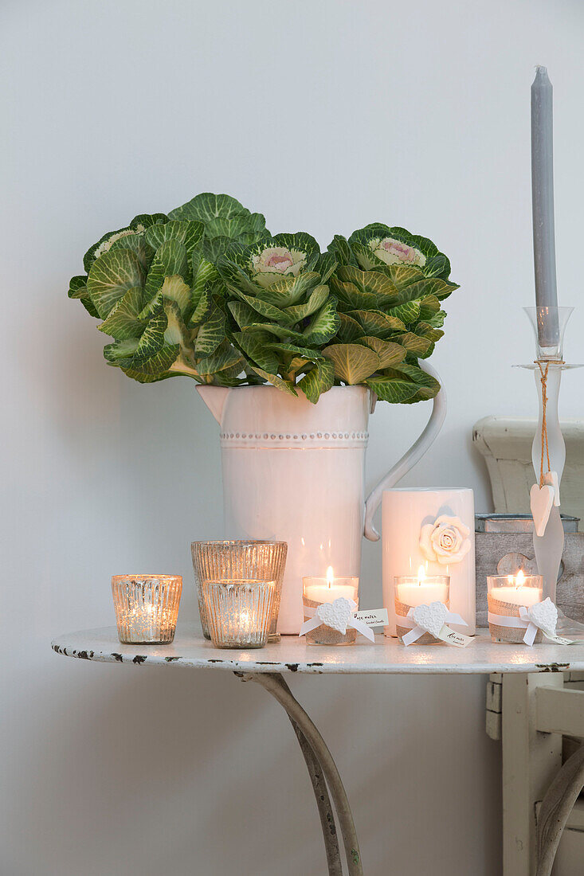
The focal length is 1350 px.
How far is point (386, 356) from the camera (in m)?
1.237
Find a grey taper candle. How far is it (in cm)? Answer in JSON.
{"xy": [545, 206], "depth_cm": 118.7}
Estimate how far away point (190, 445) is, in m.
1.485
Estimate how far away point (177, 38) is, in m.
1.508
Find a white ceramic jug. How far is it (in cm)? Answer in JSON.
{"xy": [303, 475], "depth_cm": 124.2}
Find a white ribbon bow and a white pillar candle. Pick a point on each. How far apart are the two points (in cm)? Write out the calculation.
White ribbon bow: pixel (533, 622), depth ~ 115.0 cm
White pillar candle: pixel (411, 553), depth ~ 123.2 cm
Gap in the image plane ~ 11.0 cm
Depth gap = 123.2 - 115.0 = 8.2 cm
Distance = sqrt(gap in the image plane**2 + depth gap**2) = sqrt(11.0**2 + 8.2**2) = 13.7 cm
